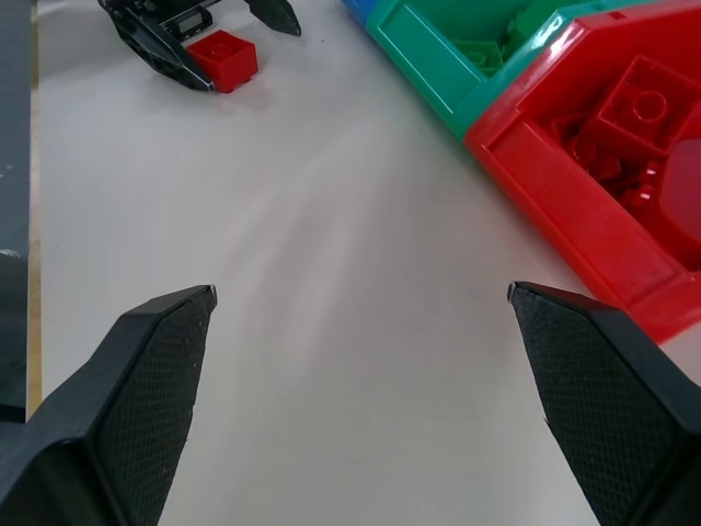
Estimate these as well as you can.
In the real scene, the point at (678, 313) and the point at (169, 19) are separated by 31.9 centimeters, point to point.
A straight line from the point at (620, 240) to the point at (618, 391) would be 11.2 centimeters long.
The z-distance from the camera to the point at (206, 246) is 21.3 centimeters.
The nearer to the camera, of the point at (620, 240) and the point at (618, 391), is the point at (618, 391).
The 3D distance between the point at (206, 246) and the point at (191, 307) comes to 13.1 centimeters.
Of the point at (678, 313) and the point at (54, 215), the camera is farther from the point at (54, 215).
The camera is separated from the point at (191, 307) by 8.8 centimeters.
